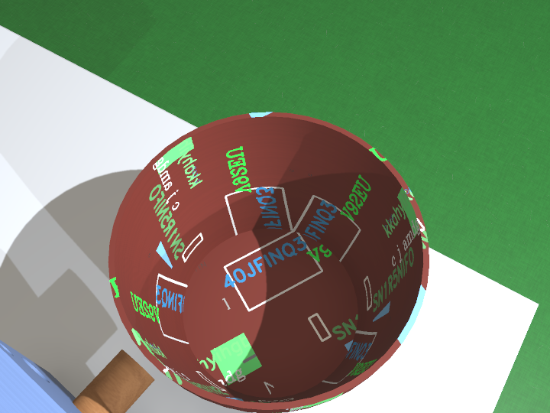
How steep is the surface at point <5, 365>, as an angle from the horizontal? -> 0°
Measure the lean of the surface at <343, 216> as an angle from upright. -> 13°
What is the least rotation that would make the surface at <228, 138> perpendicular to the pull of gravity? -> 84°
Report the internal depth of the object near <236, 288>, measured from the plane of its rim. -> 5 in
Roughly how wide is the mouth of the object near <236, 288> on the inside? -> 7 in
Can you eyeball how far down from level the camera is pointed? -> 63°
